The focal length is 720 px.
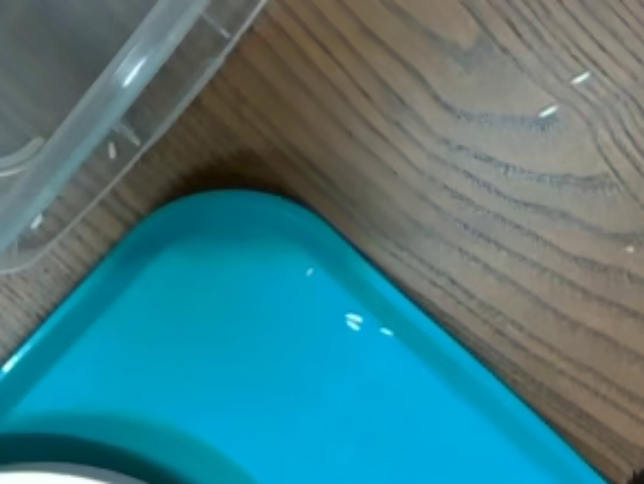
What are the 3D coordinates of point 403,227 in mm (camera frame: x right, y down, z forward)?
(29, -5, 259)

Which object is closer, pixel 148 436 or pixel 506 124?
pixel 506 124

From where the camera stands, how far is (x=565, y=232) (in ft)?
0.857

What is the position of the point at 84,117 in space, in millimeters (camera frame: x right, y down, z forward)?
(-49, -26, 145)

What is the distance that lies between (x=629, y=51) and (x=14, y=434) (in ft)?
0.867

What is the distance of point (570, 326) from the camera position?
0.271 m

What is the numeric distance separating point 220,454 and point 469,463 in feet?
0.318

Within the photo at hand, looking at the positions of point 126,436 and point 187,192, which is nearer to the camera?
point 187,192

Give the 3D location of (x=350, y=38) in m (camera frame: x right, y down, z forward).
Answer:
(0.009, -0.068, 0.241)

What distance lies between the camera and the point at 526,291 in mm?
266

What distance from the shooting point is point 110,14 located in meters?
0.235

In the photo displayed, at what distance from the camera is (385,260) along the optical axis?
26.2 centimetres

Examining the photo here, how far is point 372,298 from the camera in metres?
0.260

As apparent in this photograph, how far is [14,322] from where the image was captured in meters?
0.262

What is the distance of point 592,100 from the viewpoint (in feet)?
0.817

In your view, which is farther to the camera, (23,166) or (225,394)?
(225,394)

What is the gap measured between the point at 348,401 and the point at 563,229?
3.98 inches

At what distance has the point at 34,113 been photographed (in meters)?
0.242

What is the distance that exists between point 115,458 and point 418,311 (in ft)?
0.430

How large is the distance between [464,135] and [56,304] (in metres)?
0.160

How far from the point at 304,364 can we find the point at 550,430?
9.7cm
